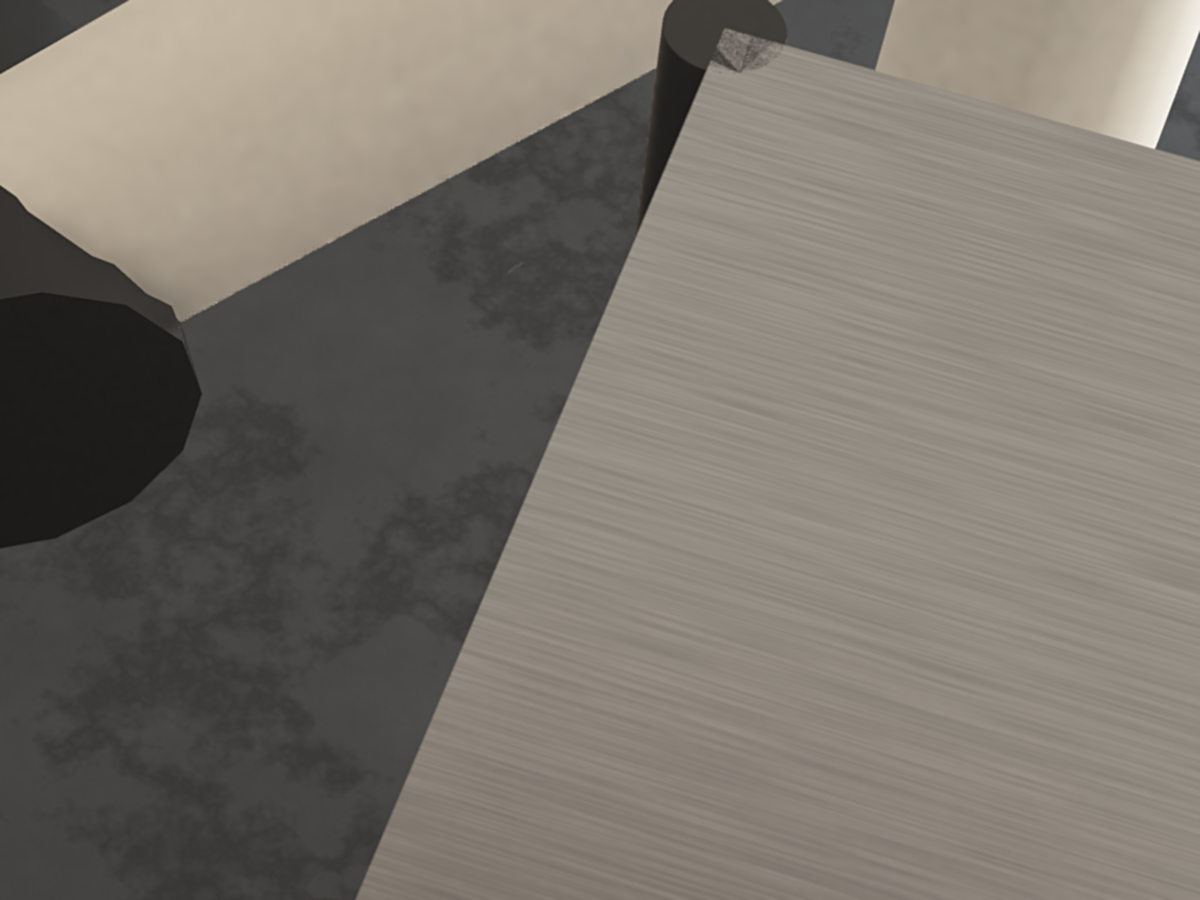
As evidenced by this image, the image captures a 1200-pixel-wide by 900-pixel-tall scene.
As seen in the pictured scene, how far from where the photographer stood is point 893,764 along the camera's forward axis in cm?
45.4

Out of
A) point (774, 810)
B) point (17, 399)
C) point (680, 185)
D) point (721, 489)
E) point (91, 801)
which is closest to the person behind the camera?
point (774, 810)

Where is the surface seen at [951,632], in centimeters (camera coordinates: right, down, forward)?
(4.7, 2.4, 46.8)

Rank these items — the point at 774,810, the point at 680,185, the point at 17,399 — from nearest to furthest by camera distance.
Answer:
the point at 774,810 < the point at 680,185 < the point at 17,399

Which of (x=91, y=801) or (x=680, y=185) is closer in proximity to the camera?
(x=680, y=185)

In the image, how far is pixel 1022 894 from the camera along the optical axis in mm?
444

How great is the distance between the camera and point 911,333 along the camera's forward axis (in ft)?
1.642

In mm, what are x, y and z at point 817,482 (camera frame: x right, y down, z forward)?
(30, 4, 482)

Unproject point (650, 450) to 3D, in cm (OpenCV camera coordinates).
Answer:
(0.7, 0.0, 48.3)

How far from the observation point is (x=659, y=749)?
45.3 cm

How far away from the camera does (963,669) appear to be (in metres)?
0.465

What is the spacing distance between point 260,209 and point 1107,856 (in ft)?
1.300

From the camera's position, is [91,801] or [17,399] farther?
[91,801]

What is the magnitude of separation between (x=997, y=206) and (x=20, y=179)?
0.349 metres

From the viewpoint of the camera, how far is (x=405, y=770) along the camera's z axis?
4.355ft

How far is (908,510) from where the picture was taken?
48.1cm

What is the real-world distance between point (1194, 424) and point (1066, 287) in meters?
0.029

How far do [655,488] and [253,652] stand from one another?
2.921ft

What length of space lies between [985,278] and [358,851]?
827 mm

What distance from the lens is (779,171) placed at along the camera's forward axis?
0.518m

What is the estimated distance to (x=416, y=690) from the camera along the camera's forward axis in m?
1.350

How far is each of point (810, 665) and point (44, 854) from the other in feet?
2.852

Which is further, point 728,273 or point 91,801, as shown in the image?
point 91,801
